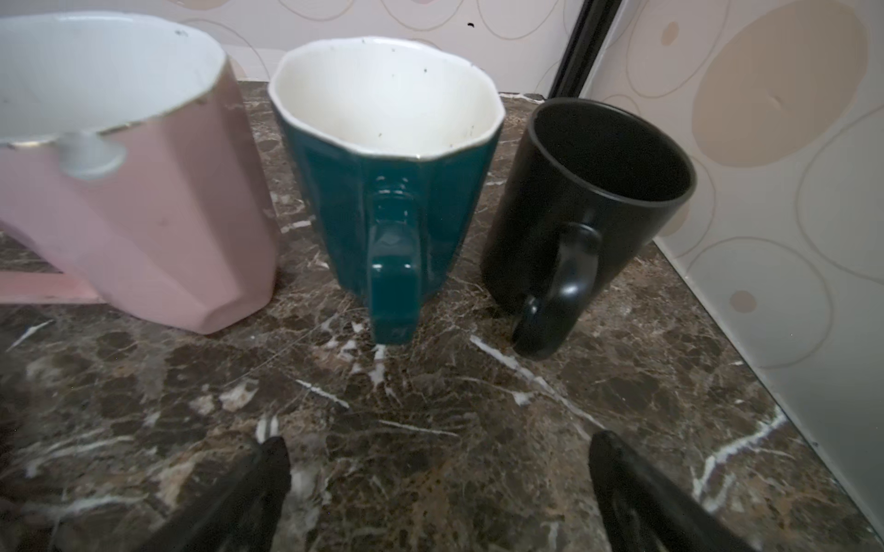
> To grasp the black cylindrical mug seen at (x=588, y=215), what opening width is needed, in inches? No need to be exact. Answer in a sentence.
In reality, the black cylindrical mug seen at (x=588, y=215) is 3 inches wide.
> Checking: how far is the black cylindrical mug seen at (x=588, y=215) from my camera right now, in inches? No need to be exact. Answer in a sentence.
The distance from the camera to the black cylindrical mug seen at (x=588, y=215) is 5 inches.
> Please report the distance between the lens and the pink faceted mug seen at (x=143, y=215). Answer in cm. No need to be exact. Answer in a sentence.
Relative to the camera, the pink faceted mug seen at (x=143, y=215) sits at a depth of 10 centimeters.
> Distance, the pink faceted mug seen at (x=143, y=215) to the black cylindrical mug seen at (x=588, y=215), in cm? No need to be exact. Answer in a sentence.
Measured point to point, the pink faceted mug seen at (x=143, y=215) and the black cylindrical mug seen at (x=588, y=215) are 16 centimeters apart.
